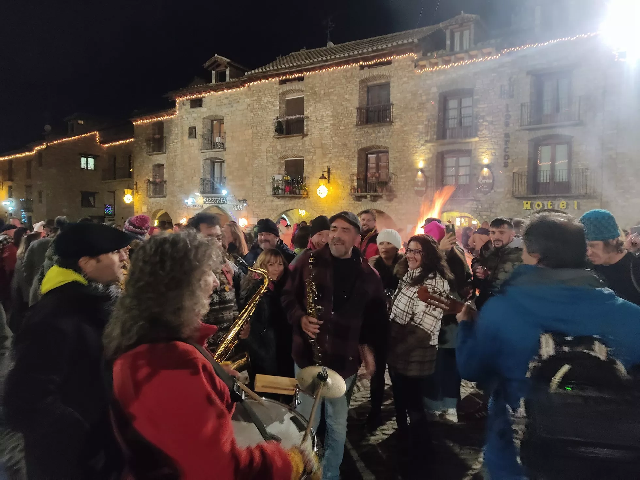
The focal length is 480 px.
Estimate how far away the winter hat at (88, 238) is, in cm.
172.0
